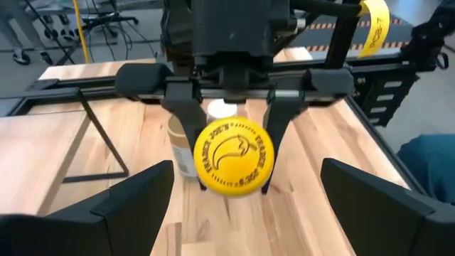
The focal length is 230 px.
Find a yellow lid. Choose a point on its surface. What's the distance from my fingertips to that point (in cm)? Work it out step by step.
Where the fingertips would meet: at (250, 170), depth ≈ 11.0 cm
Yellow lid: at (234, 156), depth ≈ 13.5 cm
Ahead = object depth − fingertip depth = 13.5 − 11.0 = 2.5 cm
Right of the fingertips ≈ -0.7 cm
Down from the fingertips ≈ -0.4 cm
Total distance = √(ahead² + right² + down²) = √(2.5² + (-0.7)² + (-0.4)²) = 2.6 cm
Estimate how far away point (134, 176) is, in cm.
8.5
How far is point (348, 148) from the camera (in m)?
0.428
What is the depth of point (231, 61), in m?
0.169
